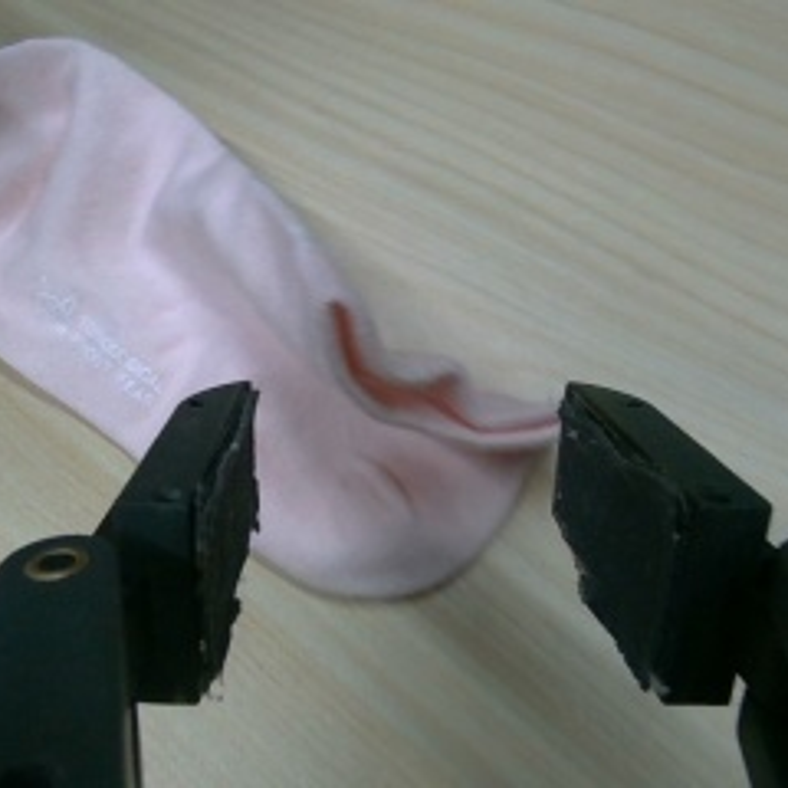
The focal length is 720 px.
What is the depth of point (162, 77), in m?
0.21
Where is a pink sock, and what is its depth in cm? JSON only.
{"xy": [113, 254], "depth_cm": 17.8}
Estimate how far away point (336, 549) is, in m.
0.15
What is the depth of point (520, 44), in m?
0.20
